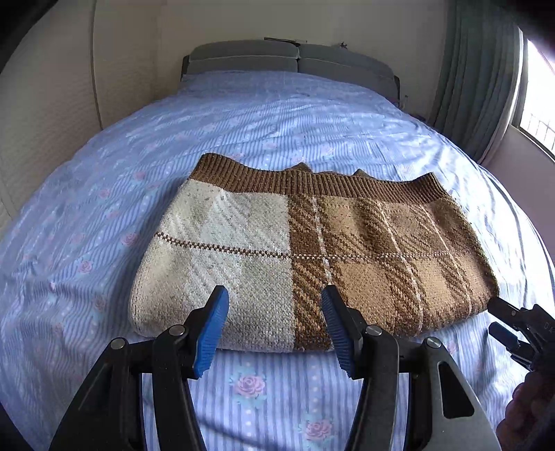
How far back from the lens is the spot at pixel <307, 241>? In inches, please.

It's roughly 7.6 inches from the lens.

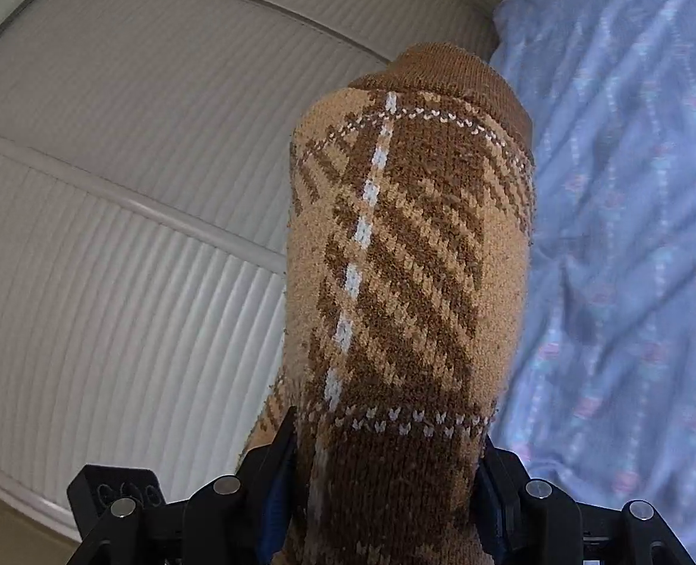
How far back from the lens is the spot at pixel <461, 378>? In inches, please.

It's roughly 2.9 inches from the lens.

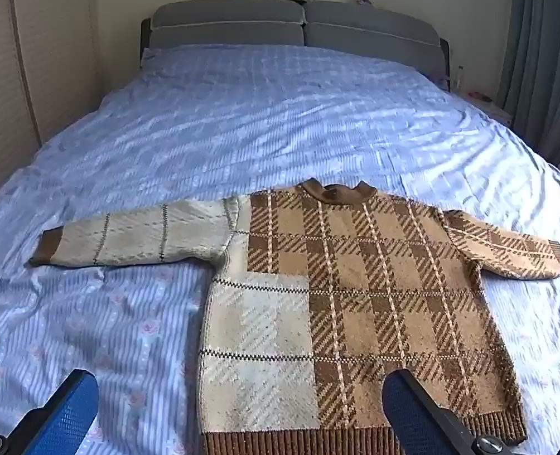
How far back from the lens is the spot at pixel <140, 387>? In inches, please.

It's roughly 12.0 inches from the lens.

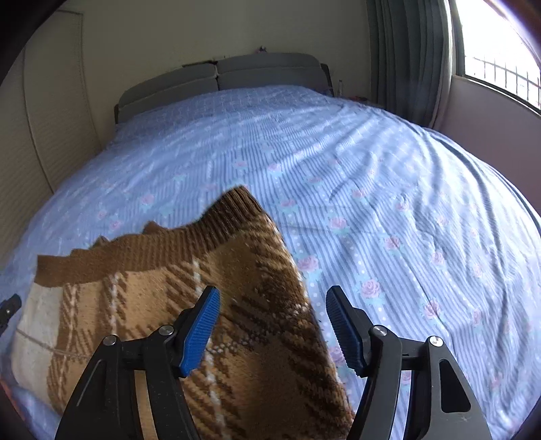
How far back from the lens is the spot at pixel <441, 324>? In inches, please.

It's roughly 5.1 inches from the lens.

